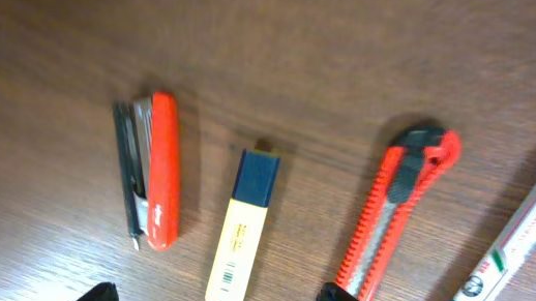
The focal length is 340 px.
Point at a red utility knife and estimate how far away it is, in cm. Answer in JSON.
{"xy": [146, 117], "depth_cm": 22.5}
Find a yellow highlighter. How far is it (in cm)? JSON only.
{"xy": [259, 162], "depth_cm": 21.2}
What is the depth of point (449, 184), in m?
0.209
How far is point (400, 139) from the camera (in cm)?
20.8
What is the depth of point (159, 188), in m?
0.219
